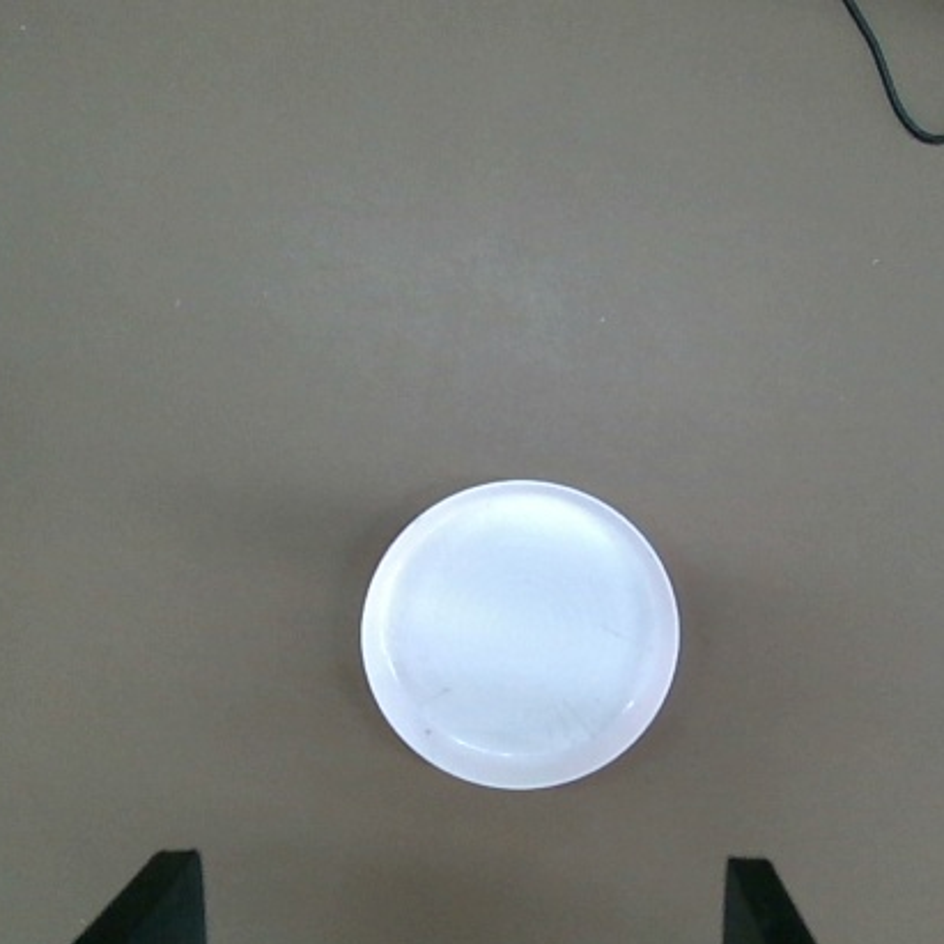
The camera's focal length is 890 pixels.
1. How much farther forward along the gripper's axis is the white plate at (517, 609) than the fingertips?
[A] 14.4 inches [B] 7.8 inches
A
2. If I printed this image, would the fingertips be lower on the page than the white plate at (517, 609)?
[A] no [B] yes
B
